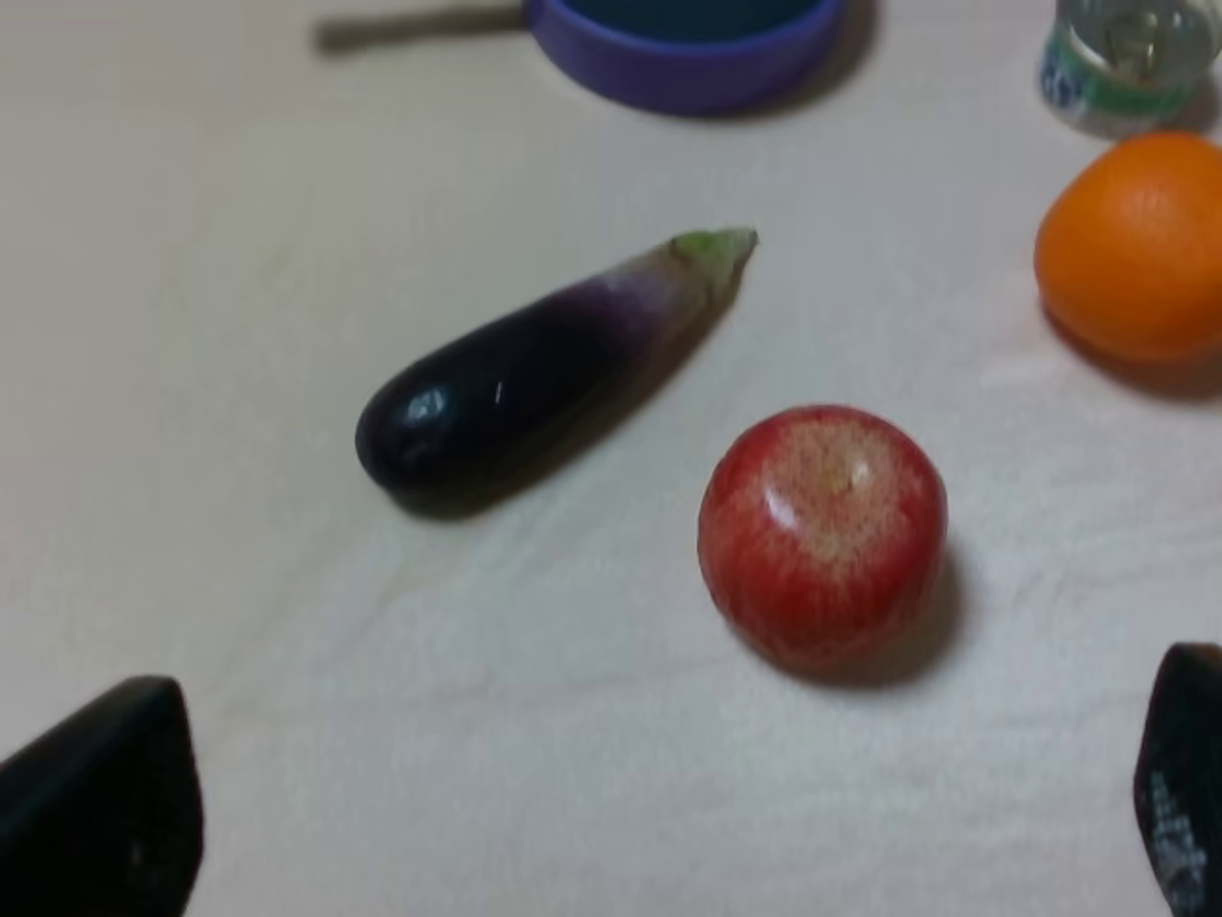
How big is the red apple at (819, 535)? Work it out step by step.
Physical size: about 7.7 cm
Opposite edges: (731, 624), (913, 442)
Apparent size = sqrt((913 - 731)^2 + (624 - 442)^2) = 257 px
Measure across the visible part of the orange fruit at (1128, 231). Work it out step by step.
Physical size: about 7.3 cm
Opposite edges: (1128, 142), (1128, 358)
Apparent size = 358 - 142 = 216 px
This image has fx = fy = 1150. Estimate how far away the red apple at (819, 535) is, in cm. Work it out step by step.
Depth = focal length * physical size / apparent size = 1150 * 7.7 / 257 = 34.5 cm
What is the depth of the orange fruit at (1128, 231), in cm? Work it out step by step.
Depth = focal length * physical size / apparent size = 1150 * 7.3 / 216 = 38.9 cm
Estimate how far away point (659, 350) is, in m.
0.409
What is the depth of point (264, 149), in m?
0.462
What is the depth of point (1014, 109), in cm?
48.7
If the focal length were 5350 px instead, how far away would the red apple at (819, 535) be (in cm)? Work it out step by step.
Depth = focal length * physical size / apparent size = 5350 * 7.7 / 257 = 160.3 cm
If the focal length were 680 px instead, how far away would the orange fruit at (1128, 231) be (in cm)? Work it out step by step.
Depth = focal length * physical size / apparent size = 680 * 7.3 / 216 = 23.0 cm
